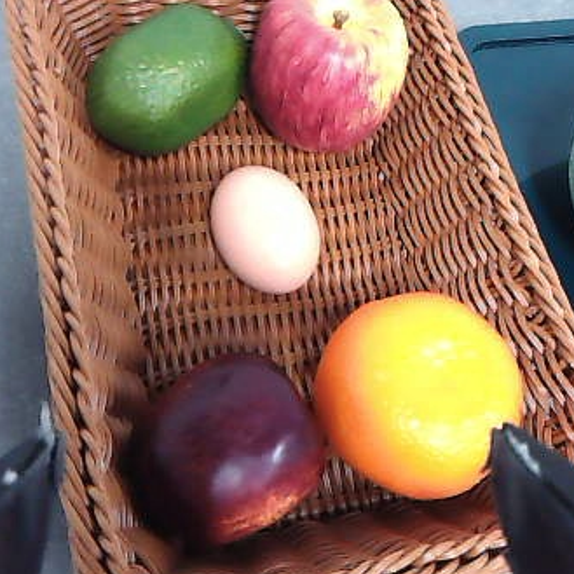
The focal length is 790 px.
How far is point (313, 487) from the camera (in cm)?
27.8
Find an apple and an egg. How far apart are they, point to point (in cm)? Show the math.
Apple: at (330, 60), depth ≈ 33.4 cm
Egg: at (266, 229), depth ≈ 32.5 cm
Offset across the image ≈ 7.7 cm
Depth offset = 33.4 - 32.5 = 0.9 cm
Total distance = √(offset across the image² + depth offset²) = √(7.7² + 0.9²) = 7.8 cm
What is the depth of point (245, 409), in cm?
26.7
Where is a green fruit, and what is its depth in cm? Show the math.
Location: (166, 79)
Edge pixels: (96, 130), (237, 30)
Span in the image = √((237 - 96)² + (130 - 30)²) = 173 px
True span ≈ 7.8 cm
Distance from the camera = focal length × true span / span in the image = 790 × 7.8 / 173 = 35.6 cm
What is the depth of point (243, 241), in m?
0.33
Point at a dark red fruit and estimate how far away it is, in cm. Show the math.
Location: (229, 447)
Edge pixels: (134, 501), (307, 402)
Span in the image = √((307 - 134)² + (501 - 402)²) = 199 px
True span ≈ 6.9 cm
Distance from the camera = focal length × true span / span in the image = 790 × 6.9 / 199 = 27.4 cm
